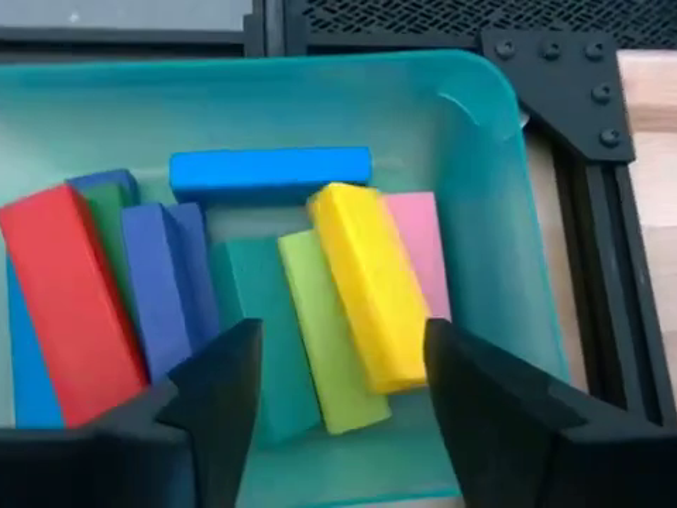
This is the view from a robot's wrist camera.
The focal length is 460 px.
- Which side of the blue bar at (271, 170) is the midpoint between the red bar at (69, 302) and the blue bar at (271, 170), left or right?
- Left.
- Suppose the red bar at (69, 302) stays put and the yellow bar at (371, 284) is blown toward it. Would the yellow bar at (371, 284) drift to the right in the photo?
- No.
